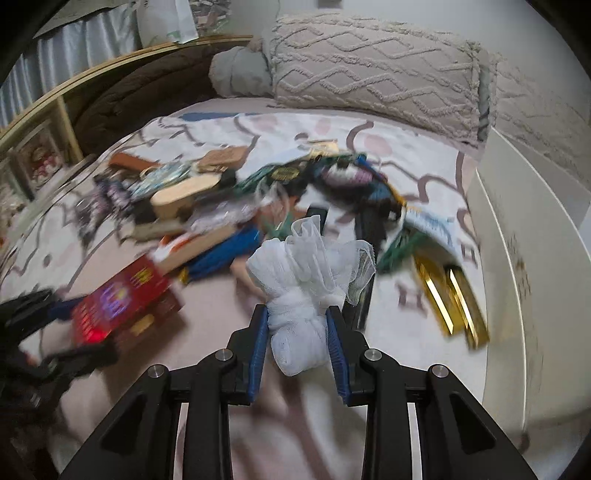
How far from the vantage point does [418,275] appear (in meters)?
0.17

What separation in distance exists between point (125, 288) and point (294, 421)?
13.6cm

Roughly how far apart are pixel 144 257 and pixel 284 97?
0.67 metres

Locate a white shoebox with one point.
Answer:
(517, 266)

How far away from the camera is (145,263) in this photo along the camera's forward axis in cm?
13.7

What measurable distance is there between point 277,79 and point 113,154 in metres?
0.52

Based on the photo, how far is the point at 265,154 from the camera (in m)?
0.33

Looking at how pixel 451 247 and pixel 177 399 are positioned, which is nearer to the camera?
pixel 177 399

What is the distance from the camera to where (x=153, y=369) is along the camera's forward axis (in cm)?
6.3

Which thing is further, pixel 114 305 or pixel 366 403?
pixel 114 305

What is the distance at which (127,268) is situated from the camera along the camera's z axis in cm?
13.0

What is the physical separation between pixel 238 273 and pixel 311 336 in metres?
0.09

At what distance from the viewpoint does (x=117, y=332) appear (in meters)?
0.10

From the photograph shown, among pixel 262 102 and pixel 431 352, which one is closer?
pixel 431 352

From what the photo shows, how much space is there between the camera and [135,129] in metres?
0.50

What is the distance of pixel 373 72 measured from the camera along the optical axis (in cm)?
45.8

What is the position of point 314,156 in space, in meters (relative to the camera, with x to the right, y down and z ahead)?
(0.020, -0.116, 0.254)

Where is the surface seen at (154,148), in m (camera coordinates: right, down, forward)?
(-0.318, -0.234, 0.392)
